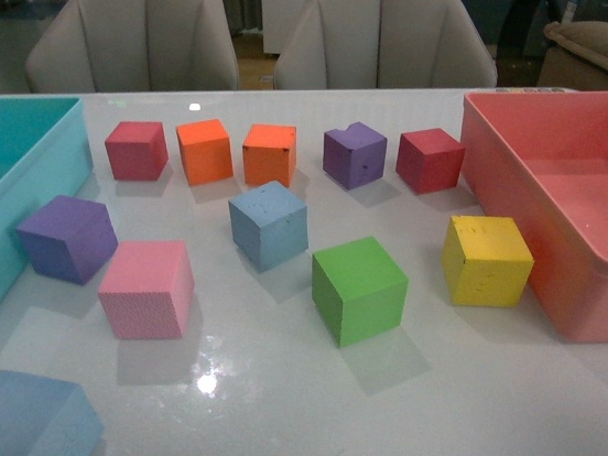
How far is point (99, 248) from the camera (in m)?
0.43
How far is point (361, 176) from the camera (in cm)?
56.8
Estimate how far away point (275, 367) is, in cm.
36.4
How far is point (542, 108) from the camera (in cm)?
85.9
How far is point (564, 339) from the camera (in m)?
0.38
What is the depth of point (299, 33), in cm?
96.7
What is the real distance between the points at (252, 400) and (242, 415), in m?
0.01
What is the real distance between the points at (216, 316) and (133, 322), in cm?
7.4
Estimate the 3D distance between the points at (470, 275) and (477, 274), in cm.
0.6
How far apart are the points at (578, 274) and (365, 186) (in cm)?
27.6
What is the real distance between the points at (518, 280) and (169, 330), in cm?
31.4
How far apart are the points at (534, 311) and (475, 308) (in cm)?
5.3
